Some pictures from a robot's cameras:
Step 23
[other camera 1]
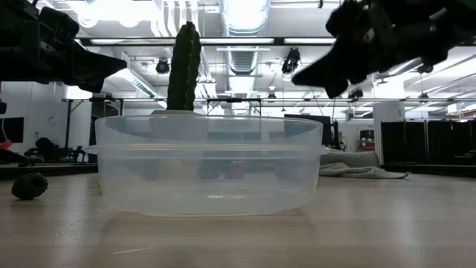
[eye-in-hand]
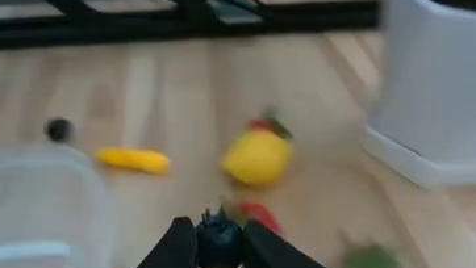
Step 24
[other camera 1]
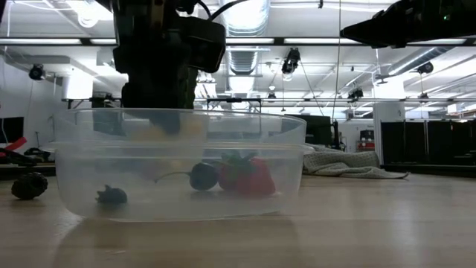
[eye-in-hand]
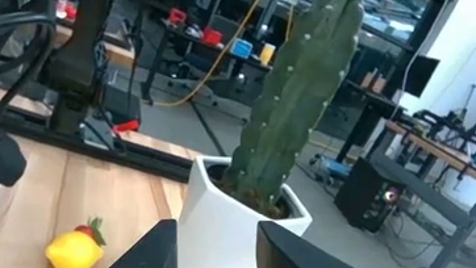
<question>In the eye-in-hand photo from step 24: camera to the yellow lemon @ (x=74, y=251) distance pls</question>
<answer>approximately 405 millimetres</answer>
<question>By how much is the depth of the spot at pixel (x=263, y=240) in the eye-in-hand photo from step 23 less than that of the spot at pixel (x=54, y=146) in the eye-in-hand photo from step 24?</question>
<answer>578 millimetres</answer>
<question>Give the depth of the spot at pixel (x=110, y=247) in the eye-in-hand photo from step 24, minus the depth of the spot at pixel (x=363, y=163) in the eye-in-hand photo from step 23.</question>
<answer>111 millimetres</answer>
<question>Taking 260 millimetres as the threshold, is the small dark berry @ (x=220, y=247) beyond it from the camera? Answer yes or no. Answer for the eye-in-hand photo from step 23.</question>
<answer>no</answer>
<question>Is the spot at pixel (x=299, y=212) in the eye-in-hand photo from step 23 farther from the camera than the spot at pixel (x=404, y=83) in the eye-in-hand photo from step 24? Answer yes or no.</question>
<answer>no</answer>
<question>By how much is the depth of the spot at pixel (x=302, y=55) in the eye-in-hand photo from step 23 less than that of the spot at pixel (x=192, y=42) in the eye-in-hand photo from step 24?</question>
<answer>3887 millimetres</answer>
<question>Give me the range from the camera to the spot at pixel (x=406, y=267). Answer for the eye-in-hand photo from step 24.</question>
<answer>approximately 3253 millimetres</answer>
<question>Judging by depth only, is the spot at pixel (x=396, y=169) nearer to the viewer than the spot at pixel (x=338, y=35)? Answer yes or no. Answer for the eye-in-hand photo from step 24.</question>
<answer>no</answer>
